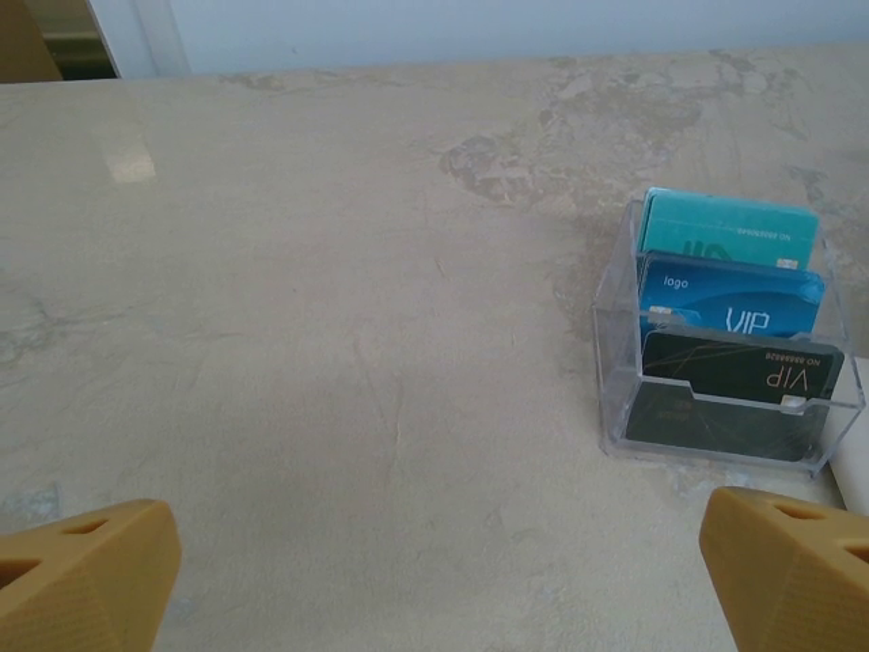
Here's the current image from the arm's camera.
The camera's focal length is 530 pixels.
Input: where's the dark VIP card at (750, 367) relative to the fingertips? xyz in centimetres, axes x forward, y right, z up
Output: (14.8, 14.7, 1.4)
